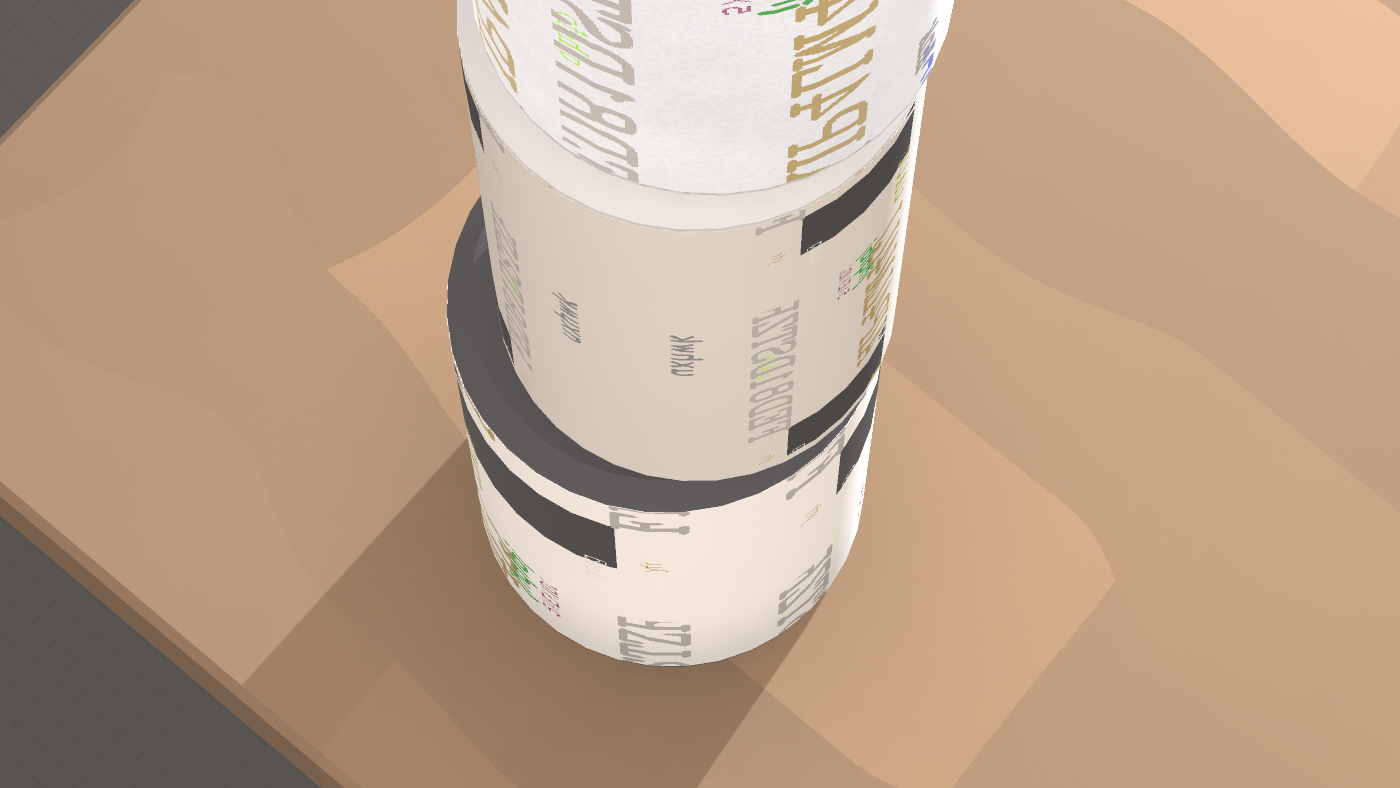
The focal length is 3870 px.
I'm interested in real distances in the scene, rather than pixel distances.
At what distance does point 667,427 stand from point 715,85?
0.132 m

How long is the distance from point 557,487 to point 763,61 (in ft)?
0.586

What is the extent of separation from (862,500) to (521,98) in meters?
0.237

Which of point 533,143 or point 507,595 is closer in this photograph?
point 533,143

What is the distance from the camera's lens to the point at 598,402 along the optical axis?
0.606m

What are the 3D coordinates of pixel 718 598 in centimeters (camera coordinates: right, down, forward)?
(0.3, 3.7, 69.3)

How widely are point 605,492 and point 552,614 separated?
0.093 metres

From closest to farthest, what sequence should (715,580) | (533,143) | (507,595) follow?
(533,143), (715,580), (507,595)

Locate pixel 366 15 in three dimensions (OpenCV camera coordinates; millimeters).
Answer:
(-67, -77, 783)

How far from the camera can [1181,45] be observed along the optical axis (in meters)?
0.781

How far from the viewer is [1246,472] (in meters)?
0.752

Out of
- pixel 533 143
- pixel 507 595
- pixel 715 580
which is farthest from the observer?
pixel 507 595

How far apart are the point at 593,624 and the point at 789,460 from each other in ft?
0.296

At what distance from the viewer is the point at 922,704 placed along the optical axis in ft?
2.419

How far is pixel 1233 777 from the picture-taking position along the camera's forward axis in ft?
2.404

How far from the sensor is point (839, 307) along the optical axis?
576 mm

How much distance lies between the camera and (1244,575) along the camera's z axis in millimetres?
746

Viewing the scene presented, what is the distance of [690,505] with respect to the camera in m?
0.639

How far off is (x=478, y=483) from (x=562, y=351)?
4.71 inches

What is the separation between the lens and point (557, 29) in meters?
0.481

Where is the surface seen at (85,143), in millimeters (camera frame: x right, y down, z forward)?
(-123, -50, 774)

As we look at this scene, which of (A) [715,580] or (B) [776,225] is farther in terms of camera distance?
(A) [715,580]
